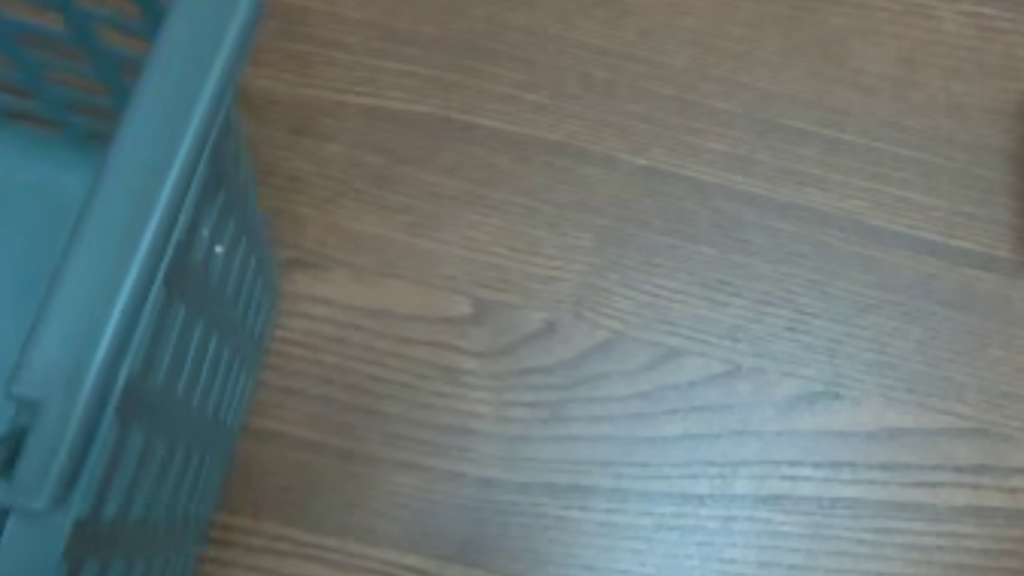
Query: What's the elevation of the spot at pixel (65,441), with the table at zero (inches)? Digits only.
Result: 10.8
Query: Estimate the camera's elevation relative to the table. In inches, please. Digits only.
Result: 18.3
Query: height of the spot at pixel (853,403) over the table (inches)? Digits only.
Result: 0.0
